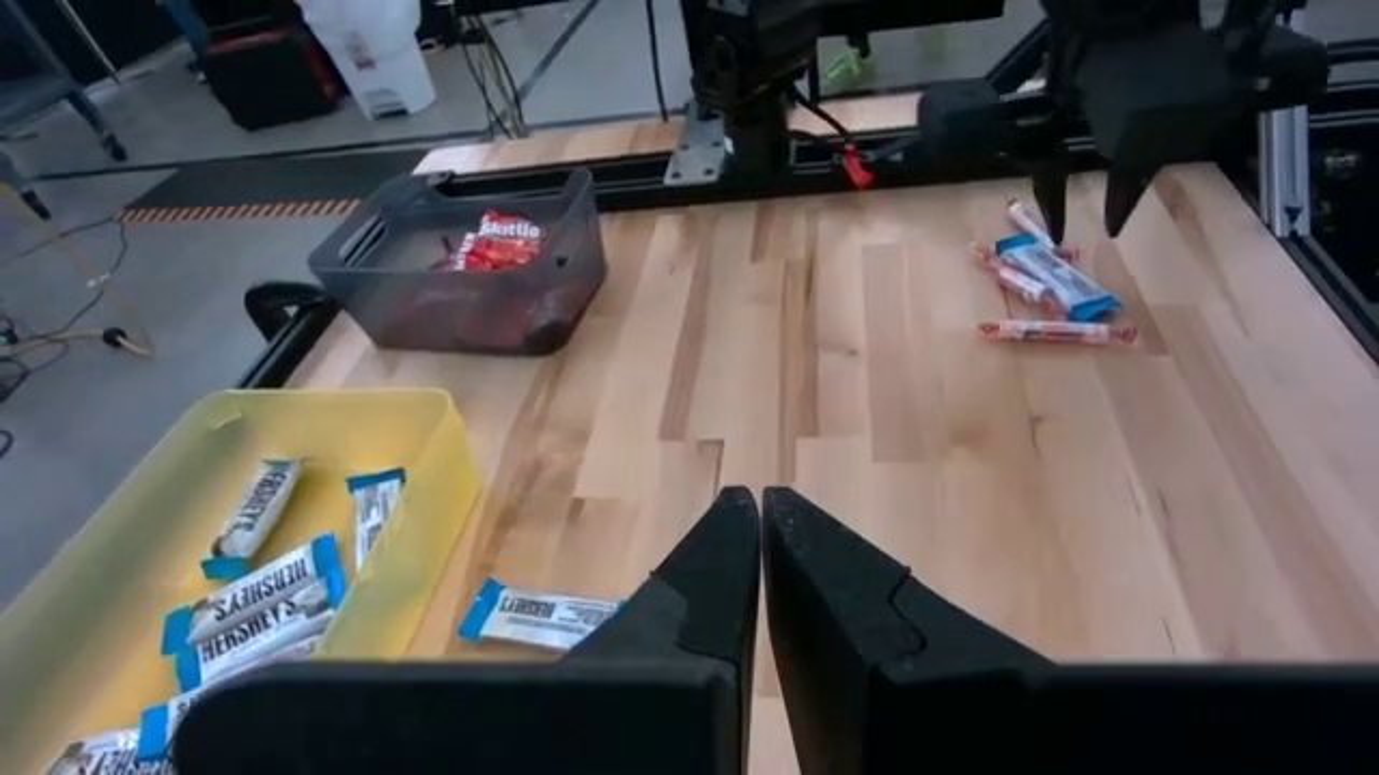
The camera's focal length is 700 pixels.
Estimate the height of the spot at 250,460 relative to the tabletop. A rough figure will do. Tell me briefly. The spot at 250,460 is 2 centimeters above the tabletop.
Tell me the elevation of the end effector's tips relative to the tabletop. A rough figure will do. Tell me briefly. The tool tip's height over the tabletop is 23 centimeters.
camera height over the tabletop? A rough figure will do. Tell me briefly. The lens's height over the tabletop is 32 centimeters.
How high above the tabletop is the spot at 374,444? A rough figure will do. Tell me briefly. The spot at 374,444 is 3 centimeters above the tabletop.
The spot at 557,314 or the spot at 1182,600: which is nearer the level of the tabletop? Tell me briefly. The one that's lower is the spot at 1182,600.
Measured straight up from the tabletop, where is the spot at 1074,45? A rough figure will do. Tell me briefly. The spot at 1074,45 is 17 centimeters above the tabletop.
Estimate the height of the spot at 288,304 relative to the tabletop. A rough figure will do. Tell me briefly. Relative to the tabletop, the height of the spot at 288,304 is 2 centimeters.
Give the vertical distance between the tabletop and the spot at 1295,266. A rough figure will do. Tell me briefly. Measured up from the tabletop, the spot at 1295,266 is at 0 centimeters.
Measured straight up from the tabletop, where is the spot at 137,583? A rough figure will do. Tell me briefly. Relative to the tabletop, the height of the spot at 137,583 is 2 centimeters.
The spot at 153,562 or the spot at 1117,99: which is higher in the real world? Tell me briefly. The one that's higher is the spot at 1117,99.
